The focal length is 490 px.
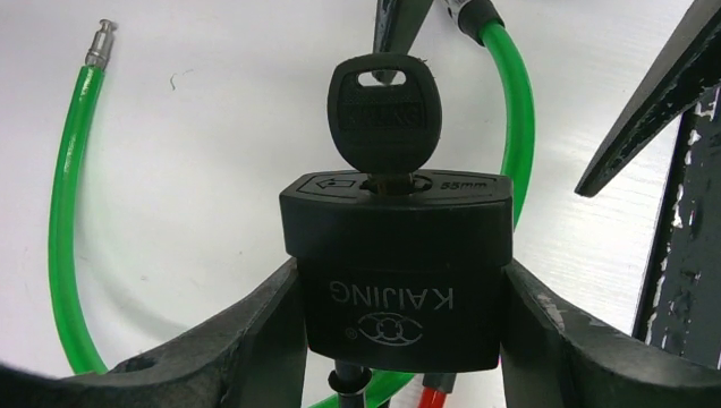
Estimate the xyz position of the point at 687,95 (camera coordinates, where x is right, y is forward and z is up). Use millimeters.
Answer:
(85, 118, 28)

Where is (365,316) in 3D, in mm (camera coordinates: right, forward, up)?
(2, 120, -28)

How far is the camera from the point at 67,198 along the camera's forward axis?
12.67 inches

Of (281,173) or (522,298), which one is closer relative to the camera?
(522,298)

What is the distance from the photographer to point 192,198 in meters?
0.31

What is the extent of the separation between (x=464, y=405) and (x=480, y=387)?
0.52 inches

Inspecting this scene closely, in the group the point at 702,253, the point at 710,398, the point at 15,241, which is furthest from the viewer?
the point at 15,241

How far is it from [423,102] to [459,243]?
0.107ft

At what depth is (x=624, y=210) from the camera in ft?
0.85

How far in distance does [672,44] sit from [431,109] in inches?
3.14

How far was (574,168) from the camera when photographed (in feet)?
0.88

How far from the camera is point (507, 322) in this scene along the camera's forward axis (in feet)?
0.40

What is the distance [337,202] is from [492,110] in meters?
0.20

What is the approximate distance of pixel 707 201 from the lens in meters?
0.25

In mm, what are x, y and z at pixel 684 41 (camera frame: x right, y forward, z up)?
(86, 121, 43)

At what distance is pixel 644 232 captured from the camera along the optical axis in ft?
0.84

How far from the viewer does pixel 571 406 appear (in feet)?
0.24

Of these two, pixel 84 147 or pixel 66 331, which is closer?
pixel 66 331

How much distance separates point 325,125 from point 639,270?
199 mm

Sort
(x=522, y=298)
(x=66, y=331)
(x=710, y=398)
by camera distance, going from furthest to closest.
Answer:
(x=66, y=331) → (x=522, y=298) → (x=710, y=398)

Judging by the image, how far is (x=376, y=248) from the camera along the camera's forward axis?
11.2cm

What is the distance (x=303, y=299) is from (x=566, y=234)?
18.9 centimetres

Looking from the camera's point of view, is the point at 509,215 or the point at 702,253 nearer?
the point at 509,215
